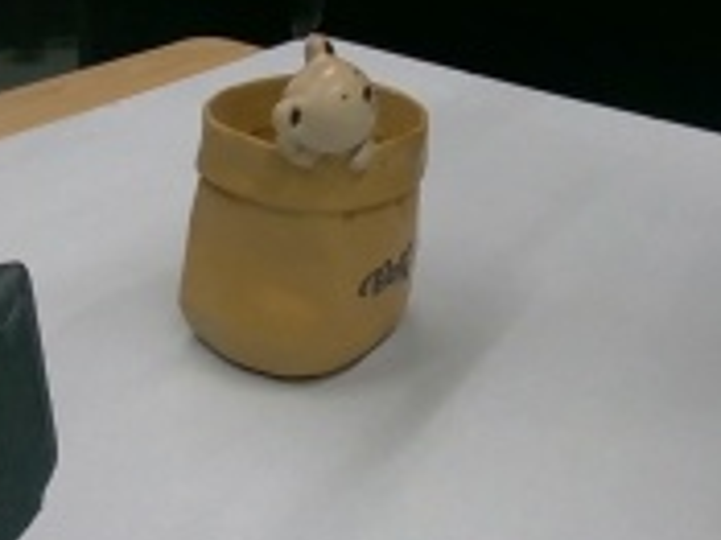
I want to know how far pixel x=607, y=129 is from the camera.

The distance between the lens and pixel x=607, y=129 is 534 millimeters.

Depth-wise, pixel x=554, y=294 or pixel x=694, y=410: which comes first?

Of pixel x=694, y=410 and pixel x=554, y=294, the one nearer the lens is pixel x=694, y=410.

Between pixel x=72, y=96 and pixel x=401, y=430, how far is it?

The actual distance between pixel x=401, y=430 and pixel x=72, y=96 is close to 384 millimeters.

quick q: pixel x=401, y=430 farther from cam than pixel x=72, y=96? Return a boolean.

false

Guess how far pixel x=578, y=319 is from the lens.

The distance between the camera and pixel x=578, y=319 comes out to 343 millimeters.

